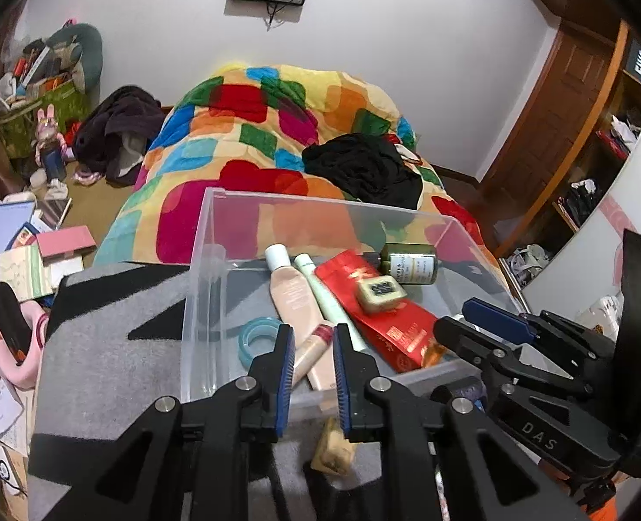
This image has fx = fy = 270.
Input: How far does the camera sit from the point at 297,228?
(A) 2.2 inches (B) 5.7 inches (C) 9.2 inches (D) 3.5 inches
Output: C
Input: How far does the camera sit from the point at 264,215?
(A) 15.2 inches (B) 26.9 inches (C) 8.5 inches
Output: C
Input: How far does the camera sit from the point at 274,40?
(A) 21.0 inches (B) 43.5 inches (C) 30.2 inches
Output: B
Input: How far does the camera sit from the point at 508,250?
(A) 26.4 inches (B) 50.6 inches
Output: B
